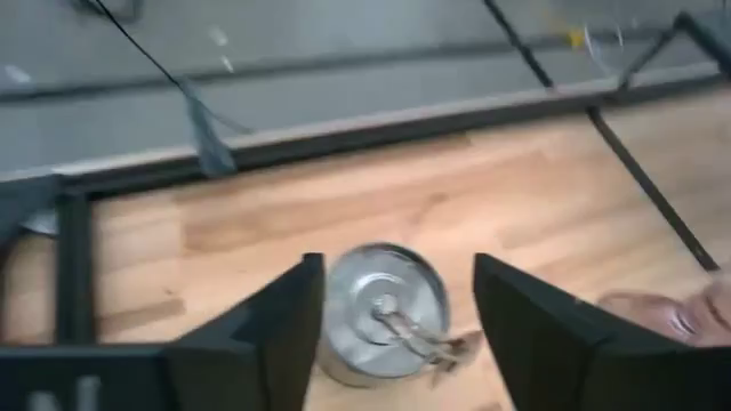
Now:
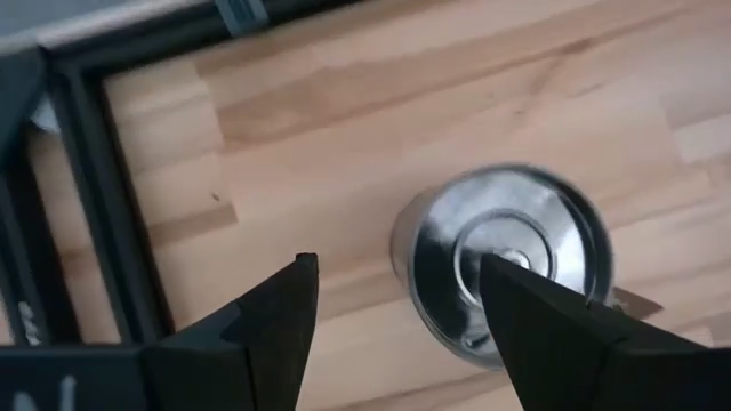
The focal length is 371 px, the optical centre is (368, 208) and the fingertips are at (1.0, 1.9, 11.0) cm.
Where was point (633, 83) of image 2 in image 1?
[478, 221]
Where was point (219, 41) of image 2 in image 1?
[195, 181]
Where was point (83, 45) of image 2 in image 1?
[93, 176]
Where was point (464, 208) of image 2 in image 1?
[354, 273]
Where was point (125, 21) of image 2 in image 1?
[129, 163]
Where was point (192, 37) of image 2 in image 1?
[176, 177]
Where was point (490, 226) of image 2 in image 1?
[373, 286]
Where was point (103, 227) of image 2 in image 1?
[68, 309]
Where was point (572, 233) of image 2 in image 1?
[426, 288]
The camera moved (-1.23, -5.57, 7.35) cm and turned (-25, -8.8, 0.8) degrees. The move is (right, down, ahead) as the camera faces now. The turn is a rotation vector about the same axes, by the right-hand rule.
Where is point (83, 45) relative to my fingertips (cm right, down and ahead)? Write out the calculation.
Same point in image 1: (93, 176)
Lens distortion: small
With the camera's turn undone = (93, 176) rotated by (25, 8.8, -0.8) degrees = (142, 11)
Parallax in x = 142 - 83 = 59 px
Pixels from centre = 142 - 368 = -226 px
Depth = (focal length · move right - pixels from centre · move ahead) / parallax = (371 · (-1.23) - (-226) · 7.35) / 59 = (-456.33 - (-1661.1)) / 59 = 1204.77 / 59 = 20.4 cm
Right of the camera ≈ -15.9 cm
Down from the camera ≈ -9.1 cm
Offset = (right, down, depth) - fingertips = (-15.9, -9.1, 20.4) - (1.0, 1.9, 11.0) = (-16.9, -11.0, 9.4) cm
Would the fingertips close on that exact spot? no
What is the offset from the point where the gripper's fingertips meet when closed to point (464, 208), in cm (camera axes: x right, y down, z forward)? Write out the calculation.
Same point in image 1: (354, 273)
Lens distortion: small
With the camera's turn undone = (354, 273) rotated by (25, 8.8, -0.8) degrees = (412, 107)
Parallax in y = 107 - 208 = -101 px
Pixels from centre = 107 - 208 = -101 px
Depth = (focal length · move down - pixels from centre · move ahead) / parallax = (371 · (-5.57) - (-101) · 7.35) / (-101) = (-2066.47 - (-742.35)) / (-101) = -1324.12 / (-101) = 13.1 cm
Right of the camera = (x - centre x) · depth / focal length = (464 - 368) · 13.1 / 371 = 3.4 cm
Down from the camera = (y - centre y) · depth / focal length = (208 - 208) · 13.1 / 371 = 0.0 cm
Offset = (right, down, depth) - fingertips = (3.4, 0.0, 13.1) - (1.0, 1.9, 11.0) = (2.4, -1.9, 2.1) cm
Would the fingertips close on that exact spot? no
